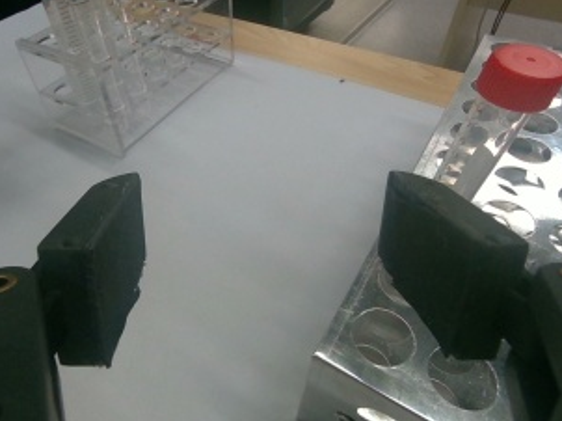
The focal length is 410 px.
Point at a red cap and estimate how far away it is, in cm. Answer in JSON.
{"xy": [523, 77], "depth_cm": 11.2}
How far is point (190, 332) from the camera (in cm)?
20.7
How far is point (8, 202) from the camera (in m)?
0.275
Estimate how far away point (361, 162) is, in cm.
28.5
